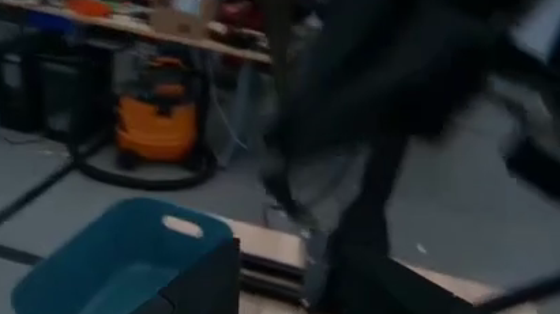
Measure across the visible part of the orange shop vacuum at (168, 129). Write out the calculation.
True span ≈ 82.0 cm
Opposite edges: (112, 184), (207, 92)
Apparent span = √((207 − 112)² + (184 − 92)²) = 132 px
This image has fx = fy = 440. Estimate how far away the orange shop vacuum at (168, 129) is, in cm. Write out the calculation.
Distance = focal length × true span / apparent span = 440 × 82.0 / 132 = 273.3 cm
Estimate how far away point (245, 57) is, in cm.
250.2
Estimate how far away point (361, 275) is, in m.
0.09
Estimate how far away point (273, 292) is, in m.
0.69
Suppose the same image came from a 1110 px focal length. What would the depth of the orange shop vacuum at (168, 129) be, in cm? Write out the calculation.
Distance = focal length × true span / apparent span = 1110 × 82.0 / 132 = 689.5 cm
